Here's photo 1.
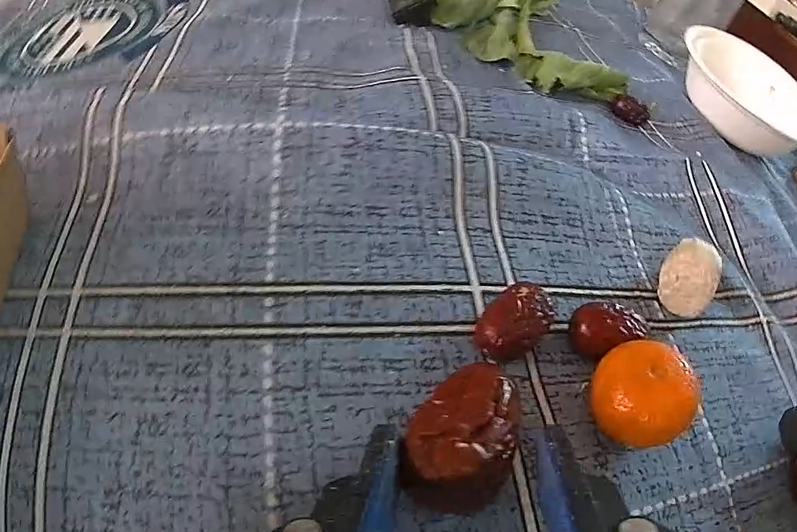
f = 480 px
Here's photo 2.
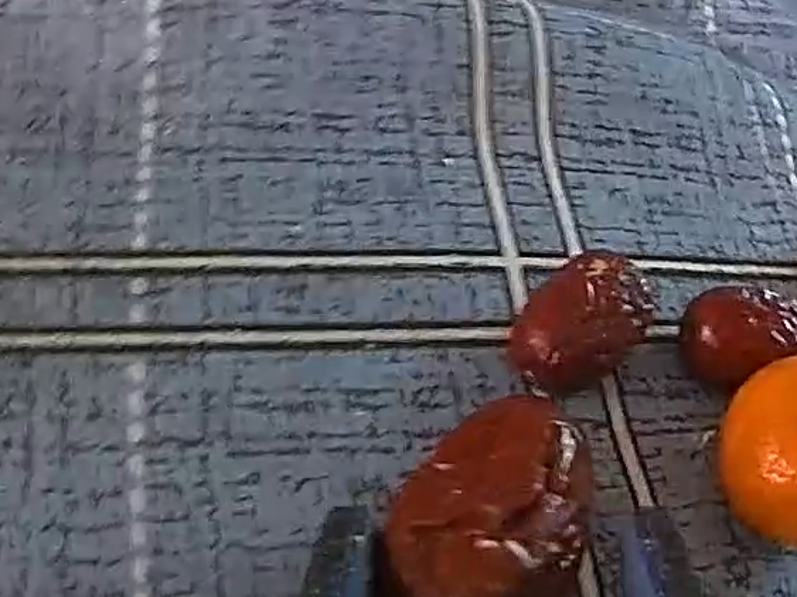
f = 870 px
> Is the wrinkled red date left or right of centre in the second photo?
Right
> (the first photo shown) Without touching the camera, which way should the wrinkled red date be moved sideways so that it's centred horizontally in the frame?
Left
